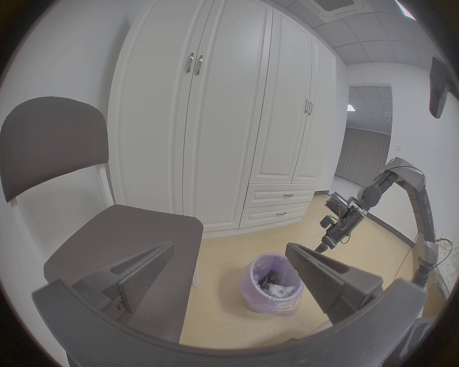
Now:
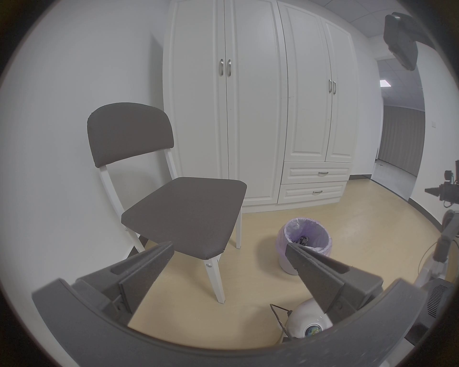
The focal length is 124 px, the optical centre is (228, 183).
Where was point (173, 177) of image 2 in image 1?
[107, 203]
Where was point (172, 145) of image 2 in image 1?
[106, 159]
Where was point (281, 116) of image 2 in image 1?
[251, 133]
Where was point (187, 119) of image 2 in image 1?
[134, 122]
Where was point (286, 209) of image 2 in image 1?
[248, 232]
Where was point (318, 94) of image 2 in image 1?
[293, 112]
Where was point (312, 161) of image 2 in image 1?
[278, 183]
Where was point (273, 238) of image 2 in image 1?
[236, 272]
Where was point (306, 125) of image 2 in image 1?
[277, 145]
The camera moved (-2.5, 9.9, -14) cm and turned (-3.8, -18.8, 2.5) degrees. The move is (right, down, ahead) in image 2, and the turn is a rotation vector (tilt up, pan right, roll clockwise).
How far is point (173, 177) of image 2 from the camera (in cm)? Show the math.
Same point in image 1: (107, 203)
Lens distortion: too large to triangulate
Estimated depth ≈ 62.4 cm
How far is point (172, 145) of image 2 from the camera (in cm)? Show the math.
Same point in image 1: (106, 159)
Lens distortion: too large to triangulate
Estimated depth ≈ 57.9 cm
